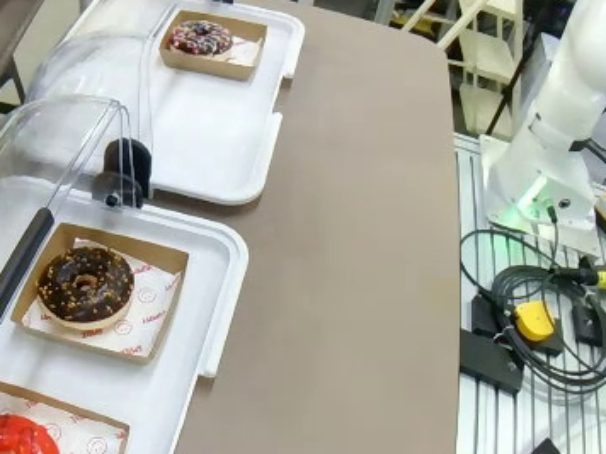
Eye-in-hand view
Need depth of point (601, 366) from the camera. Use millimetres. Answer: Approximately 864 mm.
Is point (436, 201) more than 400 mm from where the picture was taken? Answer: Yes
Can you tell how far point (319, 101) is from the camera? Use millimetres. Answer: Somewhere near 889 mm.
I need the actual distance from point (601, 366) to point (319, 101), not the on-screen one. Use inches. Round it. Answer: Somewhere around 23 in.
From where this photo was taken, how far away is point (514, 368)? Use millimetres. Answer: The depth is 817 mm.
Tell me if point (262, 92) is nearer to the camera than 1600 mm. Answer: Yes
